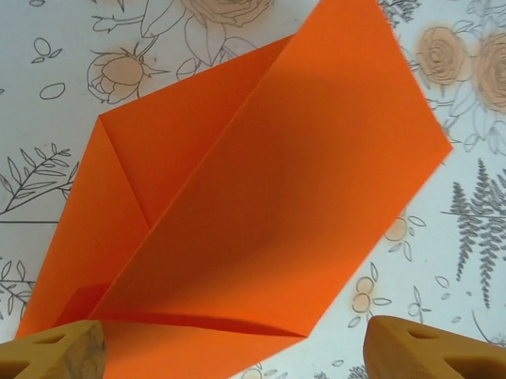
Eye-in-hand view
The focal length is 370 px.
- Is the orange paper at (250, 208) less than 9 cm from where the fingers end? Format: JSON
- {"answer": true}
